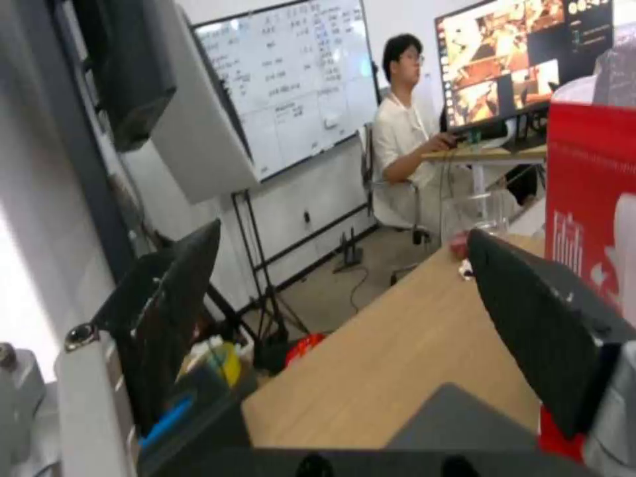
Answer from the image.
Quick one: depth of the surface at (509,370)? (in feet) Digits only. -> 1.5
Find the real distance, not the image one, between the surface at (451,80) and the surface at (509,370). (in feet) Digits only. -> 3.7
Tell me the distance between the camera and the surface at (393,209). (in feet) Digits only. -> 6.7
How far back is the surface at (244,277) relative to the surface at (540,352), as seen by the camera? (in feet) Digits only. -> 8.8
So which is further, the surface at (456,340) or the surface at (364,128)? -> surface at (364,128)
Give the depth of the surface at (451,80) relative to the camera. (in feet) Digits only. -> 4.4
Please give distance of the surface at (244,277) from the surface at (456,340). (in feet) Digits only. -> 7.9
